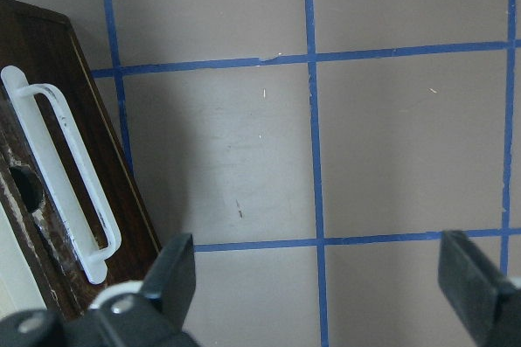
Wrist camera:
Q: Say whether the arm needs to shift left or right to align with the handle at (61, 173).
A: Left.
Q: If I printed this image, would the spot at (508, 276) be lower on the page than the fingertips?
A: Yes.
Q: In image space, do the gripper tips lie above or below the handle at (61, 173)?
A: Below.
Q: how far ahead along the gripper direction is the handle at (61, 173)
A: 19.7 centimetres.
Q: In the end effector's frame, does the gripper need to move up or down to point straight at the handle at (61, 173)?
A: Down.
